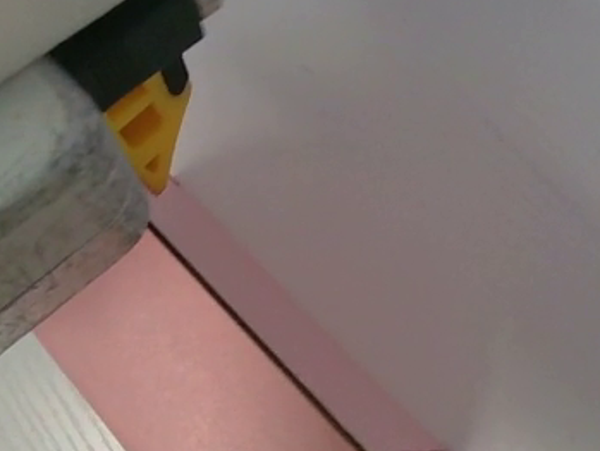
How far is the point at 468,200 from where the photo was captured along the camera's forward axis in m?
0.233

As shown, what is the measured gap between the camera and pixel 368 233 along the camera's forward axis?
240mm

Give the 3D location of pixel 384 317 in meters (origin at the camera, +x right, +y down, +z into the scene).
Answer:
(0.029, 0.032, 0.229)

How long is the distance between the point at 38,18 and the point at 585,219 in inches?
7.68

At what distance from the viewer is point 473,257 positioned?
0.742ft

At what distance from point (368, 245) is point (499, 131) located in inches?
2.45

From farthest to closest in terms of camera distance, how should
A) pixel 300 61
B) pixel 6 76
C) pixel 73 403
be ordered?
pixel 300 61, pixel 73 403, pixel 6 76

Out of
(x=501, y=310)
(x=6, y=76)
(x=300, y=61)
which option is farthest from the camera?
(x=300, y=61)

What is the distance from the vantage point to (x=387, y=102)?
0.835 ft

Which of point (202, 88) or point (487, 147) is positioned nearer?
point (487, 147)

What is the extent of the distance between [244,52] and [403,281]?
117mm

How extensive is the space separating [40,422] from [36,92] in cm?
20.5

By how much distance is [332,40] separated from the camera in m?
0.270

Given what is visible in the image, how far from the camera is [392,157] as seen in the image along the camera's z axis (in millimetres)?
247

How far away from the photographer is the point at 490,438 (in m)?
0.206

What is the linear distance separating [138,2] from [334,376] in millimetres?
158

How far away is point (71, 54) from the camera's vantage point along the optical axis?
0.245 ft

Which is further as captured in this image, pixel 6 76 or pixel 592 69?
pixel 592 69

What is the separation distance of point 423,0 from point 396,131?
0.056 m

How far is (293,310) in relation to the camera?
9.28 inches

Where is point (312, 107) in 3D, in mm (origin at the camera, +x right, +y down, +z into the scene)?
(5, -45, 263)

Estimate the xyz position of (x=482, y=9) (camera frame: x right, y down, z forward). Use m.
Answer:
(0.070, -0.082, 0.256)

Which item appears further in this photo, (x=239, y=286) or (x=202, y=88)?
(x=202, y=88)
